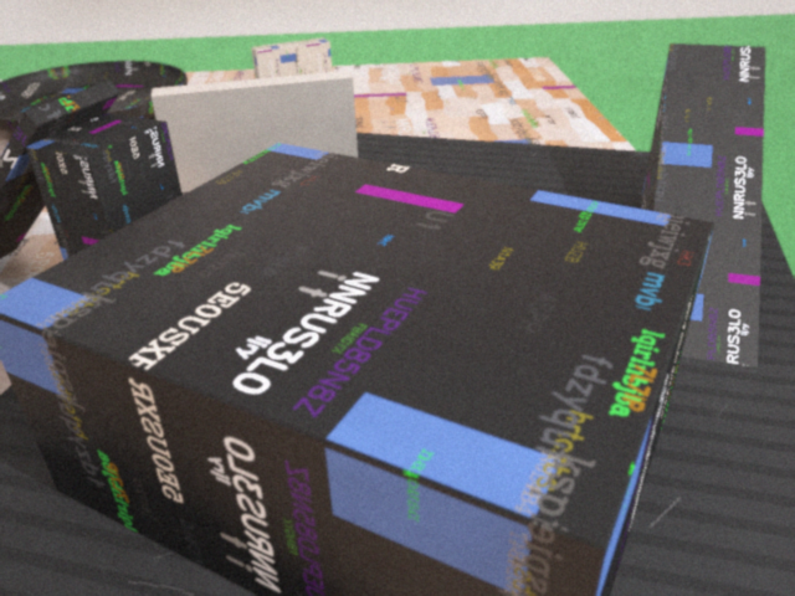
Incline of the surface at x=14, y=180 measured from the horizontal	43 degrees
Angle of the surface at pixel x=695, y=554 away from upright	90 degrees
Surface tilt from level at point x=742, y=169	33 degrees
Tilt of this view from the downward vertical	57 degrees
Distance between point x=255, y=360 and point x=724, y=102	341 millimetres
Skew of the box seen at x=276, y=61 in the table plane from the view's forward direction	66 degrees
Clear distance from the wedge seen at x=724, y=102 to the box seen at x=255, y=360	32 millimetres
